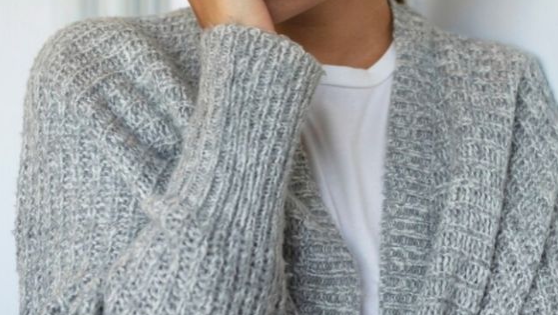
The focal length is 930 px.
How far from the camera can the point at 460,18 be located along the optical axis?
1309mm

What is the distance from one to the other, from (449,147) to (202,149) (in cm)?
34

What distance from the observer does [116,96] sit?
3.07 ft

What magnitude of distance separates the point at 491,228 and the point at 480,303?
8 cm

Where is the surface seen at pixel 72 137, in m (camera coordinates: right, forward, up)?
(-0.20, 0.92, 0.02)

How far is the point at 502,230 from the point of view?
1006 mm

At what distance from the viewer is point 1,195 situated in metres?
2.53

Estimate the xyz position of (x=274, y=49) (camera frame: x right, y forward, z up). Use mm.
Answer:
(-5, 898, 104)

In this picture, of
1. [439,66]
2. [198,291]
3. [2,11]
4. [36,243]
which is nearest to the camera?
[198,291]

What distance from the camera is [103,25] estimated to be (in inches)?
38.6

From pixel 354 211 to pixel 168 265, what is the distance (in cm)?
31

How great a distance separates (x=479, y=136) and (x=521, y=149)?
0.06 metres

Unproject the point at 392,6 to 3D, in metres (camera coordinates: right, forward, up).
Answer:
(0.15, 1.22, 0.20)

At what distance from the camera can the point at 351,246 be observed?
1.04 meters

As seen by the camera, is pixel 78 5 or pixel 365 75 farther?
pixel 78 5

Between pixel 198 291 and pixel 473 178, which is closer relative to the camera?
pixel 198 291

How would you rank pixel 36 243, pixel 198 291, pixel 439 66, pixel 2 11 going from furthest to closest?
pixel 2 11, pixel 439 66, pixel 36 243, pixel 198 291

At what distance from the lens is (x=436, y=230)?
3.35 ft

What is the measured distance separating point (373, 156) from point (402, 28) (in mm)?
181

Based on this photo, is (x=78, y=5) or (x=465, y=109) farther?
(x=78, y=5)

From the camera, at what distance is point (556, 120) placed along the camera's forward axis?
3.49 ft

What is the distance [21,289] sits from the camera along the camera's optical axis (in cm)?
96

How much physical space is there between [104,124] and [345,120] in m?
0.32
